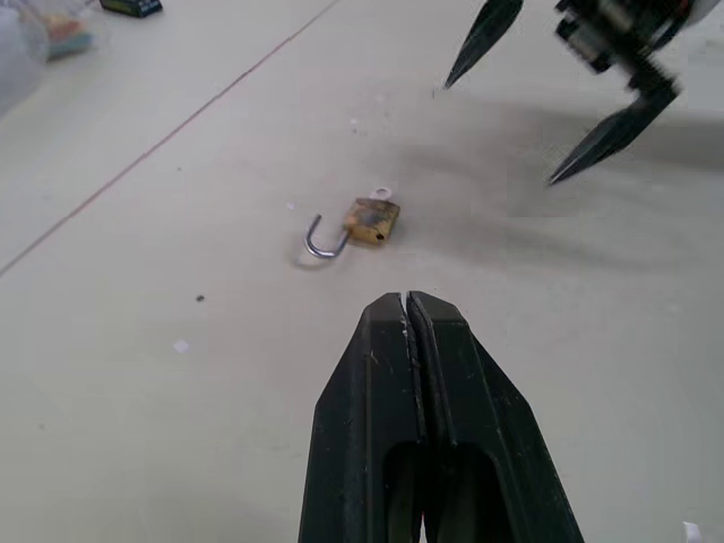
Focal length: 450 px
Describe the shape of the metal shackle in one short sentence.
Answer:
It is curved like a hook or the letter U.
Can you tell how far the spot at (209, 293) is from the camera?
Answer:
196 mm
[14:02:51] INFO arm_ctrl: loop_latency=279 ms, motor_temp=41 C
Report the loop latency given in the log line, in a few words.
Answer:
279 ms
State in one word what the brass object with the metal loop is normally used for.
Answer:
Locking
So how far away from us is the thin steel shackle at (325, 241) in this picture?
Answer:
220 mm
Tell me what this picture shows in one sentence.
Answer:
An open brass padlock lies on a pale surface with a thin red line, with dark gripper fingers in the foreground and another gripper at the upper right.
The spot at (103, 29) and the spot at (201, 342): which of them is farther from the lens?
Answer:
the spot at (103, 29)
